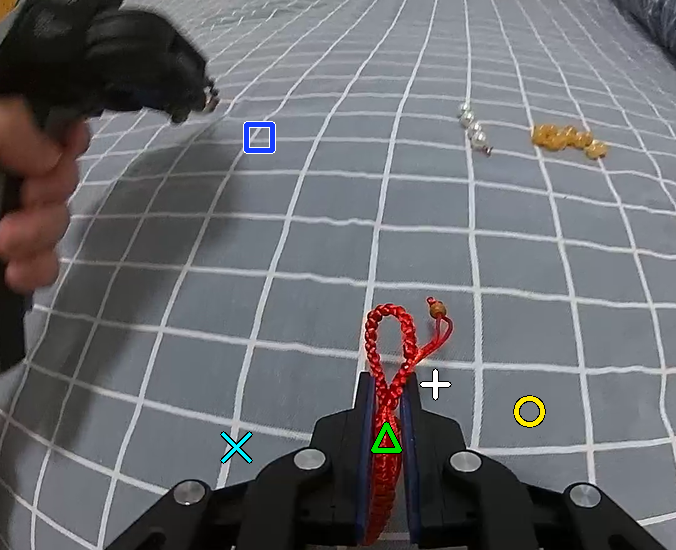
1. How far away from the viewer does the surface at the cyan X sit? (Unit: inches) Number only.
5.4
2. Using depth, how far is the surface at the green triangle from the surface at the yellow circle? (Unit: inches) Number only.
2.8
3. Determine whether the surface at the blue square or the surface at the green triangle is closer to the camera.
surface at the green triangle
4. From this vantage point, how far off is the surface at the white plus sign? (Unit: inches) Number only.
5.7
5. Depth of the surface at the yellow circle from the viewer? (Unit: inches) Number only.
5.2
